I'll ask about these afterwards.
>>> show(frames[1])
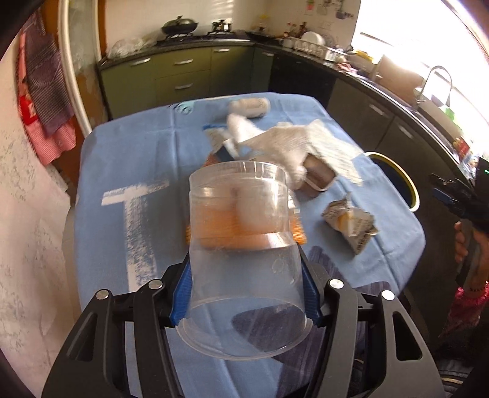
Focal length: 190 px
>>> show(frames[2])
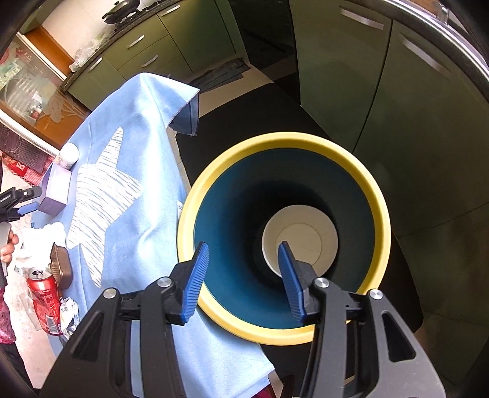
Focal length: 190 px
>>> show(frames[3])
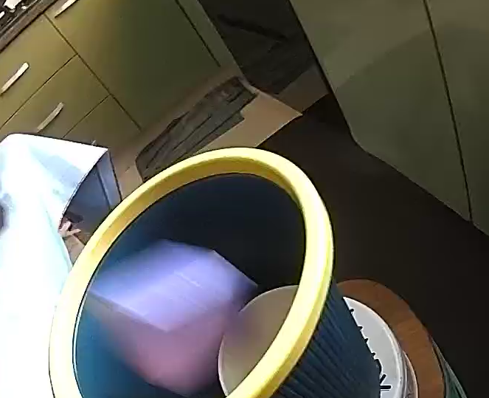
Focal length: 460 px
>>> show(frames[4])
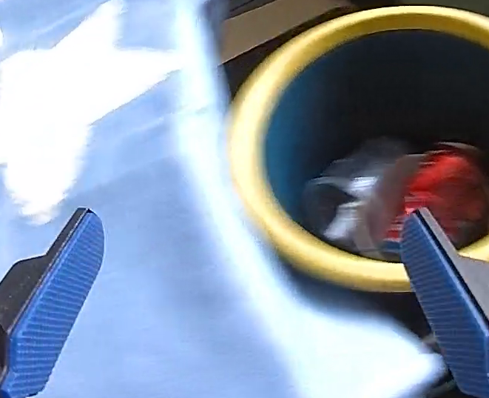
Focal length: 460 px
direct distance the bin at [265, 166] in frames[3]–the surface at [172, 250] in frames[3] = 131 mm
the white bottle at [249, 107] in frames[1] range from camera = 373 mm
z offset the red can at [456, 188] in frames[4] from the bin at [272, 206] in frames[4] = 74 mm
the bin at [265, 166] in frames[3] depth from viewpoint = 318 mm
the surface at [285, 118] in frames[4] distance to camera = 352 mm
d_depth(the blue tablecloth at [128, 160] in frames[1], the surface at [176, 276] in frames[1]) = 212 mm
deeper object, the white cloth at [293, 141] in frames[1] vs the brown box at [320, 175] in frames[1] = the brown box
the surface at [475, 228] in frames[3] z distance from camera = 886 mm
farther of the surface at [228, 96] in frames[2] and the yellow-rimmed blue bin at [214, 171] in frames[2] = the surface at [228, 96] in frames[2]
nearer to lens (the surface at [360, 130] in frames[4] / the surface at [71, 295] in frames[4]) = the surface at [71, 295] in frames[4]
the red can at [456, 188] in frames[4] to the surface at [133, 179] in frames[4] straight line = 258 mm
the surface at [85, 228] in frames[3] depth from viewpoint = 660 mm
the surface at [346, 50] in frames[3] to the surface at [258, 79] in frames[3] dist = 709 mm
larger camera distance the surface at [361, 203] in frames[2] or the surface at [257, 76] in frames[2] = the surface at [257, 76] in frames[2]
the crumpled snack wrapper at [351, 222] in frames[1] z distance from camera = 227 mm
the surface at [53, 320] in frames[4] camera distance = 87 mm
